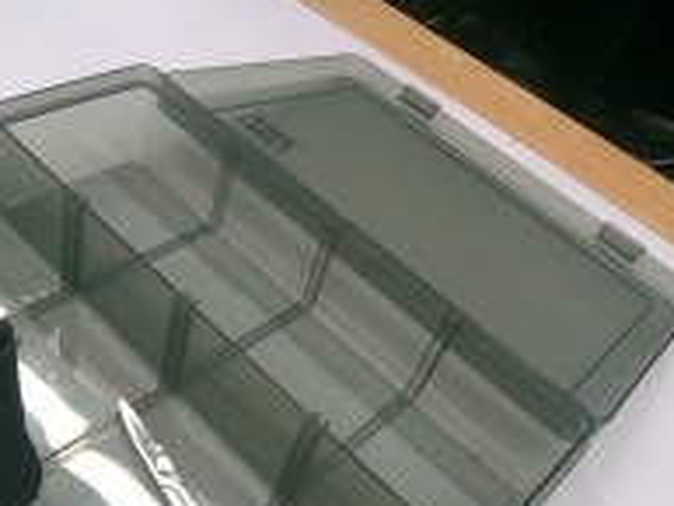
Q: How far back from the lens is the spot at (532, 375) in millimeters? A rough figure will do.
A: About 218 mm.
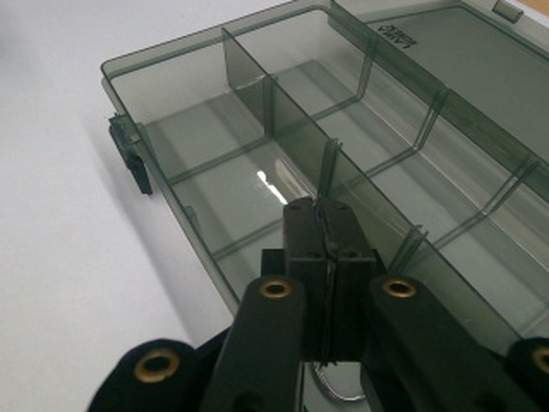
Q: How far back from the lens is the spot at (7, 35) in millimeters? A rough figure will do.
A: About 259 mm.
